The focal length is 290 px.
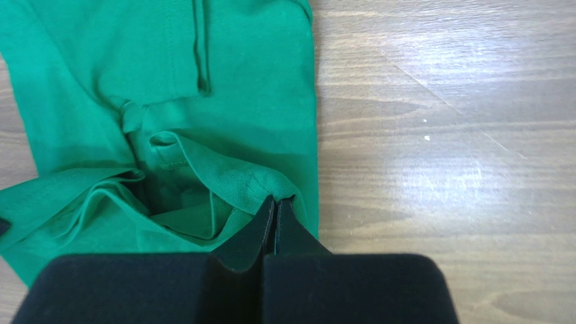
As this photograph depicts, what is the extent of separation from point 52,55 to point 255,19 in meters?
0.150

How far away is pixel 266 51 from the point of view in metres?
0.177

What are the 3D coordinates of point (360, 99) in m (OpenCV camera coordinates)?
(0.045, -0.040, 0.183)

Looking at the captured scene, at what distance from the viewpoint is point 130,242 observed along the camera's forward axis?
0.212 meters

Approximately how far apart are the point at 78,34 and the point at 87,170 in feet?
0.300

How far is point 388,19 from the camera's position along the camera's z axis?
16.7 cm

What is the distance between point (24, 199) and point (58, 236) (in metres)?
0.032

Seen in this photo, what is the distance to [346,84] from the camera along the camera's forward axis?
0.182 meters

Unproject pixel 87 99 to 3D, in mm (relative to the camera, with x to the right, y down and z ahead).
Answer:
(-142, -45, 206)

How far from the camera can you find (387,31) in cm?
16.9

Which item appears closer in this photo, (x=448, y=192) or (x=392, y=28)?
(x=392, y=28)

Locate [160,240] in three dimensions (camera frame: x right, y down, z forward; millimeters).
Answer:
(-89, 54, 204)

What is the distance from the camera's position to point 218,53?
0.184 metres

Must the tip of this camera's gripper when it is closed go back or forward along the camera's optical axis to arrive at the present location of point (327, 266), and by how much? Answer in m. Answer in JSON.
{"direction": "back", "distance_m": 0.116}

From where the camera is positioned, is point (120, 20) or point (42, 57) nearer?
point (120, 20)

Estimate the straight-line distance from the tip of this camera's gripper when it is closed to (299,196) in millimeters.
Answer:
11

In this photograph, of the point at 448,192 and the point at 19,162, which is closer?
the point at 448,192

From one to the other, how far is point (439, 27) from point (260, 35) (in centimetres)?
10.2

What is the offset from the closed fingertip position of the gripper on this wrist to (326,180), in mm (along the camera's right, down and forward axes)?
(31, -8, 54)

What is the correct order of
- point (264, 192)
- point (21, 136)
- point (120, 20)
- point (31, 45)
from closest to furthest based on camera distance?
point (264, 192)
point (120, 20)
point (31, 45)
point (21, 136)

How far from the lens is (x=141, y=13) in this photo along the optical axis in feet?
0.598

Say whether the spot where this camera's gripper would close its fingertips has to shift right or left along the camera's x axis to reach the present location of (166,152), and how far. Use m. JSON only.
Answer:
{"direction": "left", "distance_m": 0.078}

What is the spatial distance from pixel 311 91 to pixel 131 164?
14.2cm

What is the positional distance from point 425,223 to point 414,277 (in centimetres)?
18.7

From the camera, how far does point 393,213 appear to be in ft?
0.661

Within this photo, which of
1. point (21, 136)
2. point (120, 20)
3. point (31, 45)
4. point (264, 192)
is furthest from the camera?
point (21, 136)

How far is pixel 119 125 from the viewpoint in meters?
0.210
